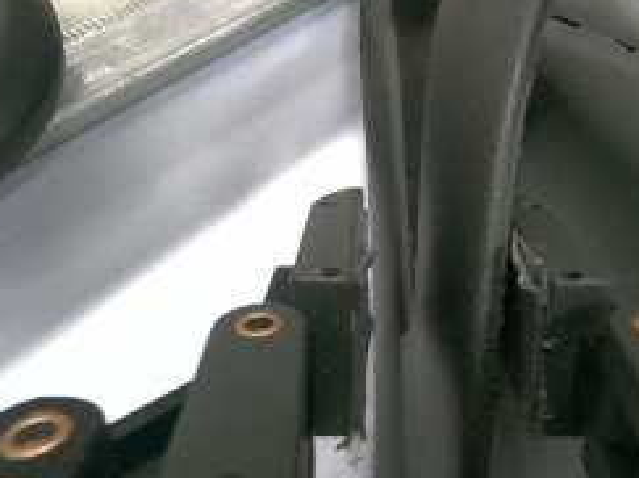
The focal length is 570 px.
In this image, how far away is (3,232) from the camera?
141 millimetres

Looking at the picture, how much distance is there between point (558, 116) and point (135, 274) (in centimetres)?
11.9

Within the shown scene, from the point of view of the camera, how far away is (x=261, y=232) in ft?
0.47

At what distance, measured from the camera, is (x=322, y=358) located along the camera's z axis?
78 millimetres

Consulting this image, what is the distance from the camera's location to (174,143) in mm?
155

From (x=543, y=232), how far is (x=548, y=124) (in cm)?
8.1

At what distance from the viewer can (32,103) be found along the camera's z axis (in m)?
0.12

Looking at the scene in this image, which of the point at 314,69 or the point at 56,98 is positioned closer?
the point at 56,98

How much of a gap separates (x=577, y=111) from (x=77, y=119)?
13.3 centimetres

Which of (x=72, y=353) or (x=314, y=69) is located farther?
(x=314, y=69)

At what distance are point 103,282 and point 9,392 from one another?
2.9 cm

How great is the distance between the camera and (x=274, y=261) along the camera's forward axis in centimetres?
14.0

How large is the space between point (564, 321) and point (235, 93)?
0.12 m

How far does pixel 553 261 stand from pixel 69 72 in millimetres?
134

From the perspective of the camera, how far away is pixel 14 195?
14.5 cm

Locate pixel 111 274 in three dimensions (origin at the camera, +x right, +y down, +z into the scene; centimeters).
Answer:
(-4.7, 0.8, 13.7)

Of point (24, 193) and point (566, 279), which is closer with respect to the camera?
point (566, 279)

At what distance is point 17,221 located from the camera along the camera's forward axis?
142 millimetres

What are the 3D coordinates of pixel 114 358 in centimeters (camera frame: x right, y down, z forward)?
(-4.4, 2.6, 12.8)

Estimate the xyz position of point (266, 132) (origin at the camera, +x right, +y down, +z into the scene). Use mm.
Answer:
(-14, -29, 158)

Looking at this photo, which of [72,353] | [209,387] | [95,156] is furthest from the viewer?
[95,156]

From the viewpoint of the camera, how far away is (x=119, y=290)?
135 mm

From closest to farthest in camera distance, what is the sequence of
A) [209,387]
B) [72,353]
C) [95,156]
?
[209,387] < [72,353] < [95,156]
